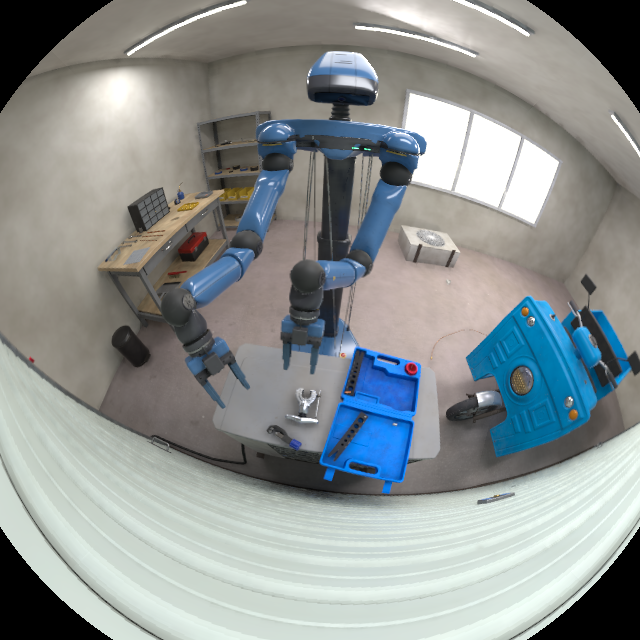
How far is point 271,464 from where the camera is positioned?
1342 millimetres

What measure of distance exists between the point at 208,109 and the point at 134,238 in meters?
2.286

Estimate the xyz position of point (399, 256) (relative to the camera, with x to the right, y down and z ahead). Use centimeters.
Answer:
(108.5, -86.6, 292.6)

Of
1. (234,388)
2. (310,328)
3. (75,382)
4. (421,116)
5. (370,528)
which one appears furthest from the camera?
(421,116)

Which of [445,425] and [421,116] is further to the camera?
[421,116]

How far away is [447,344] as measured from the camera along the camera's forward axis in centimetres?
202.2

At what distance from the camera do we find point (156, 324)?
81.28 inches

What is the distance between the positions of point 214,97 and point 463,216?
164.25 inches

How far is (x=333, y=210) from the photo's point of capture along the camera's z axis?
3.190ft

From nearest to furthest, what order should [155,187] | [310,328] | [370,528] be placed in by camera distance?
[370,528], [310,328], [155,187]

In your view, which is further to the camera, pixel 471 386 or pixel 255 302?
pixel 255 302

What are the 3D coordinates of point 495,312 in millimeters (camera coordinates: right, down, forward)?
(2240, -96, 2337)

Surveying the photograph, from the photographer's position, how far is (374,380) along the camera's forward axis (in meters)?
0.907

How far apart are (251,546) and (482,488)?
1.718m

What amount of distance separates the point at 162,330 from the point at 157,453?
176.5cm

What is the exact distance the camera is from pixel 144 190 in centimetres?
163.6

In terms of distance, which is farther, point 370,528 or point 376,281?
point 376,281

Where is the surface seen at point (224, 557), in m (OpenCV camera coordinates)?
(-0.076, 0.190, 0.101)

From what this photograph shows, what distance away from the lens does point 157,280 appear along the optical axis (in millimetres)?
2213

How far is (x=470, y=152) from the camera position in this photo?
2079 millimetres

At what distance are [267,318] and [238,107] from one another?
118.28 inches

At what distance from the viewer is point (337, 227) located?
1.039 m

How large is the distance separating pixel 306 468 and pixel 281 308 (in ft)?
4.850
